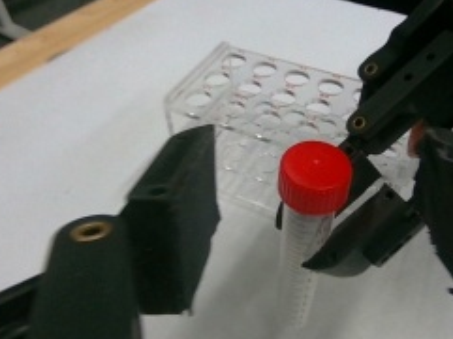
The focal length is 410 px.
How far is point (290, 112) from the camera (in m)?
0.26
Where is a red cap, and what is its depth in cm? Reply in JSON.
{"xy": [314, 181], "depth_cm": 11.3}
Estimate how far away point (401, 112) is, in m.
0.15
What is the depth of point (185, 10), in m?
0.49
